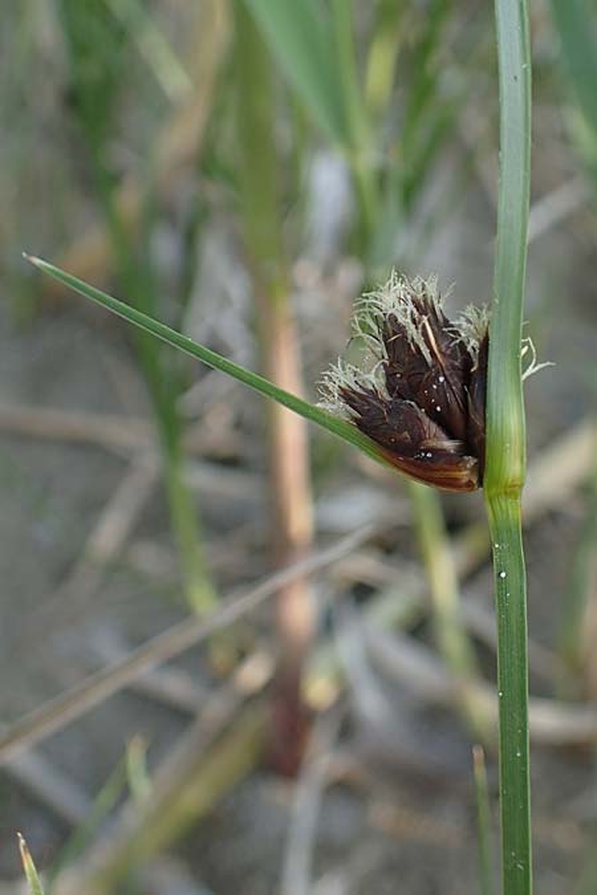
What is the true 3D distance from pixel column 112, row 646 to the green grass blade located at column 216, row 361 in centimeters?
approx. 18.6 cm

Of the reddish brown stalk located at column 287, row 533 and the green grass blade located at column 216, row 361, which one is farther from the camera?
the reddish brown stalk

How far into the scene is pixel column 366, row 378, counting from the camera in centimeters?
approx. 10.9 cm

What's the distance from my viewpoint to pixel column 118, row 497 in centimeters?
approx. 31.3 cm

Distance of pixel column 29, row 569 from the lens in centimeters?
approx. 29.9 cm

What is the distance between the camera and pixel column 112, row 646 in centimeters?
approx. 28.6 cm

